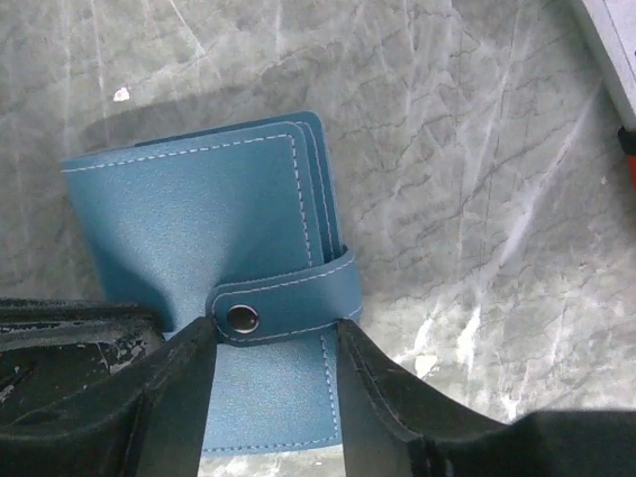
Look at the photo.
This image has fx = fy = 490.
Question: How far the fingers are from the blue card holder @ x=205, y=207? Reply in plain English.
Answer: Straight-line range from the fingertips to the blue card holder: 42 mm.

